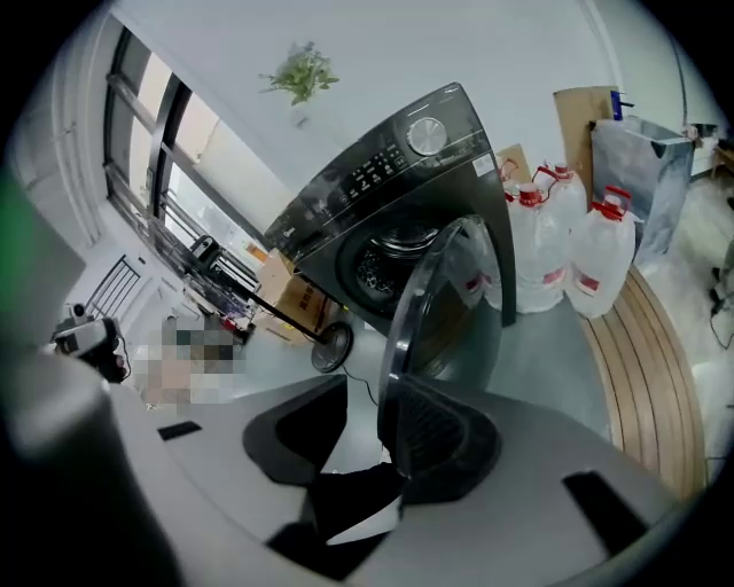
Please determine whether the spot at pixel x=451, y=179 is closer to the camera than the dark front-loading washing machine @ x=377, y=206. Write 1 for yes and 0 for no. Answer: 1
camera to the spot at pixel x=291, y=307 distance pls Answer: 53.2 inches
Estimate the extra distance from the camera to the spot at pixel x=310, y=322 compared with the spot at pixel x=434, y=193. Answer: 45.7 inches
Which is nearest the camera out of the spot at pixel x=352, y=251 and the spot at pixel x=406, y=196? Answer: the spot at pixel x=406, y=196
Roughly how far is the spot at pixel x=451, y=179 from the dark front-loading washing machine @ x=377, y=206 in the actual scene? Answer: 6.2 inches
